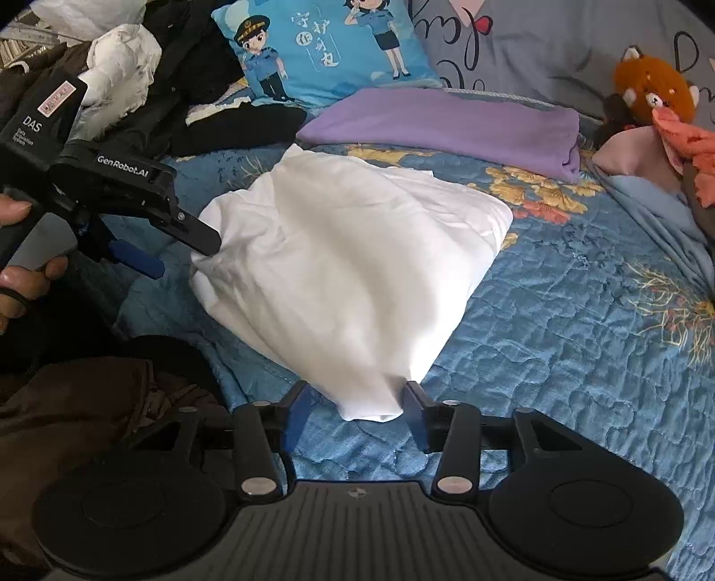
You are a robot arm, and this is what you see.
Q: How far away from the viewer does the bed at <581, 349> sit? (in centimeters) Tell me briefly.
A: The bed at <581, 349> has a depth from the camera of 19.1 cm.
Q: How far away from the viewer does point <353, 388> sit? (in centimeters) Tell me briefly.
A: Point <353, 388> has a depth from the camera of 16.7 cm.
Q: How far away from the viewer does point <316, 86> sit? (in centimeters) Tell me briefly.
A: Point <316, 86> has a depth from the camera of 54.7 cm.
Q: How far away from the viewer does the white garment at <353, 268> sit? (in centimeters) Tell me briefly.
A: The white garment at <353, 268> has a depth from the camera of 19.0 cm.
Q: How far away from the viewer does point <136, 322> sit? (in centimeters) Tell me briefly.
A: Point <136, 322> has a depth from the camera of 27.5 cm.
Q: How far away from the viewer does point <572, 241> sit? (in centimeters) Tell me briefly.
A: Point <572, 241> has a depth from the camera of 25.5 cm.
